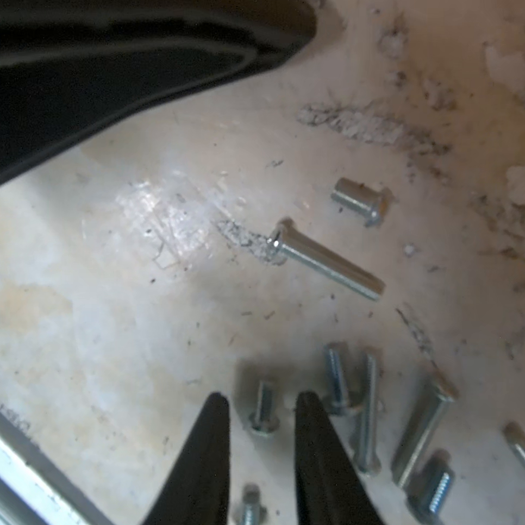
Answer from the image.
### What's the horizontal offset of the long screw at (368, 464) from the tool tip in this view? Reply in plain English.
3.6 centimetres right, roughly.

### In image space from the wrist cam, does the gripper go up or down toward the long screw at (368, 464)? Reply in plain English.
Needs to go down.

